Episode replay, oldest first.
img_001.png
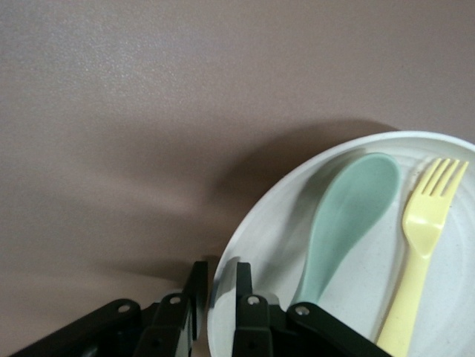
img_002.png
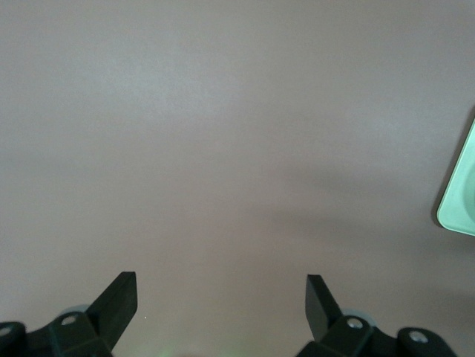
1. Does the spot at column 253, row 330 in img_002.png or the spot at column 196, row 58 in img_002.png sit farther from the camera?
The spot at column 253, row 330 in img_002.png.
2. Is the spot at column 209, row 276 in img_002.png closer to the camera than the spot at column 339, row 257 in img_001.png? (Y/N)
N.
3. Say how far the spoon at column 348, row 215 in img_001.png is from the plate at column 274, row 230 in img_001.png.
1.7in.
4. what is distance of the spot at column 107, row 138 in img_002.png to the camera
23.2in.
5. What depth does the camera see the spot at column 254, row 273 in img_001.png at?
6.7in.
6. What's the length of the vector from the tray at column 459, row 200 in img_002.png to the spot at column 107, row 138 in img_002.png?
28.4in.
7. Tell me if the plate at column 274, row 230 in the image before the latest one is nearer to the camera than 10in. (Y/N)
Y.
